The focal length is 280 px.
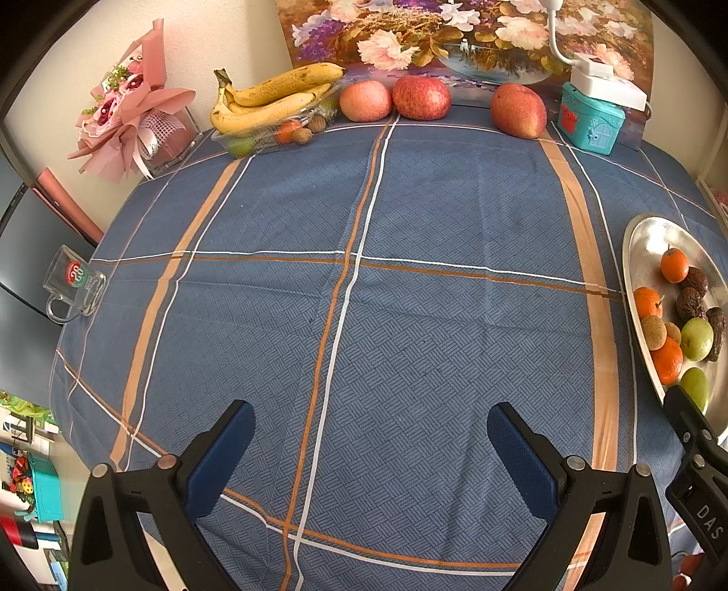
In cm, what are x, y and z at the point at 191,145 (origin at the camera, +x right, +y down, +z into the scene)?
(-39.5, -38.8, 44.2)

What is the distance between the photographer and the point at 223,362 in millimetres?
207

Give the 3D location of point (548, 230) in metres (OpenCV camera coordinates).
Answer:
(0.159, -0.078, 0.201)

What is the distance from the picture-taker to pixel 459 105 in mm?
315

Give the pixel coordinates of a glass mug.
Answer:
(75, 283)

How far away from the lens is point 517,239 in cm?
20.4

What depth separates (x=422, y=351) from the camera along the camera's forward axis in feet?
0.60

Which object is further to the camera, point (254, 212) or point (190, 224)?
point (190, 224)

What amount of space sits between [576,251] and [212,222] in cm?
38.8

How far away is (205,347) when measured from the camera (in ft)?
0.71

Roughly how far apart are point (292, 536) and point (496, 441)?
0.15m

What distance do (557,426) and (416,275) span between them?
0.15 meters

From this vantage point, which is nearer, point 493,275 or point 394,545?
point 394,545

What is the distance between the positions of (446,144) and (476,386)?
26.2 cm

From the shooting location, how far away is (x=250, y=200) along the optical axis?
288 mm

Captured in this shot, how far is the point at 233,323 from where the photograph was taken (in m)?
0.22

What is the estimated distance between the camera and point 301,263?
0.23 m

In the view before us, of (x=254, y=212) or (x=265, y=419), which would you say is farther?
(x=254, y=212)
